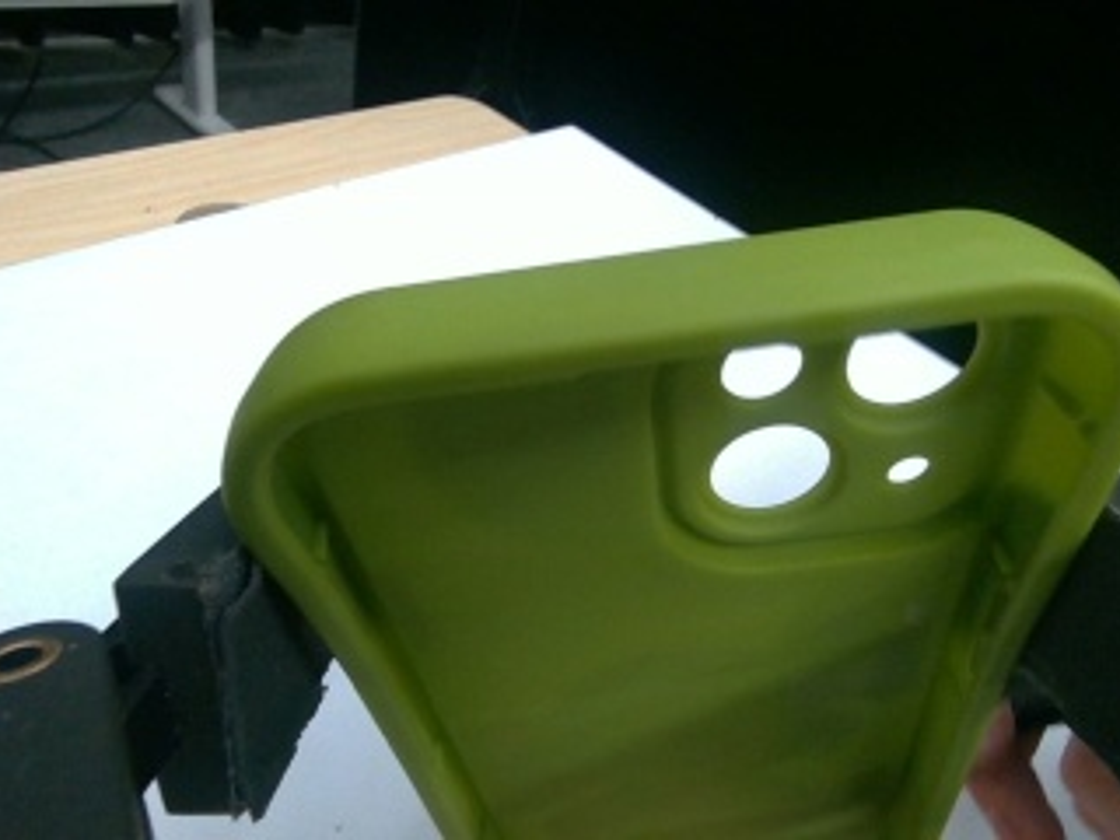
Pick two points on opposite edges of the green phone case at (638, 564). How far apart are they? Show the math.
Physical size ≈ 7.6 cm
Opposite edges: (305, 609), (1103, 502)
Apparent size = √((1103 − 305)² + (609 − 502)²) = 805 px
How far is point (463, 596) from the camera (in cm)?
8.2
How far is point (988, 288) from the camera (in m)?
0.059
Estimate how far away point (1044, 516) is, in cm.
7.5
